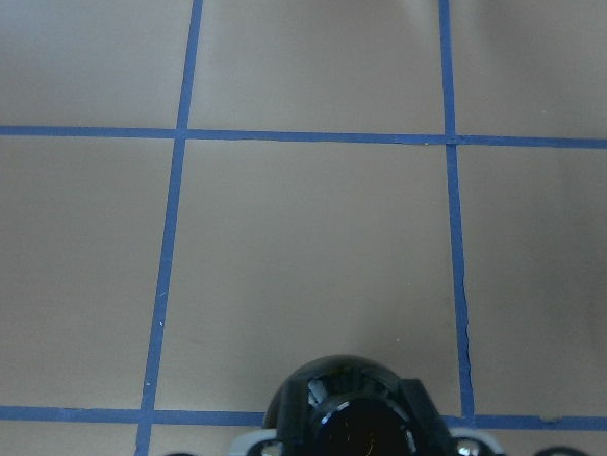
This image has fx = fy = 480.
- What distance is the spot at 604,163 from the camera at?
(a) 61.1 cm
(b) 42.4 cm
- (b)
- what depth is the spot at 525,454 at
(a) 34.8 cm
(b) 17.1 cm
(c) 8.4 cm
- (a)
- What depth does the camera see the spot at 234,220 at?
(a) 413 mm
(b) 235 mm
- (a)
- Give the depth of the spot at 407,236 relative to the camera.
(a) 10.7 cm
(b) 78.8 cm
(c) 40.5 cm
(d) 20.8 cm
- (c)
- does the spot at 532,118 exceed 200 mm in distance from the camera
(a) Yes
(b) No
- (a)
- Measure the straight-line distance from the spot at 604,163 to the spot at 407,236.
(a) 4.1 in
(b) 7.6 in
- (b)
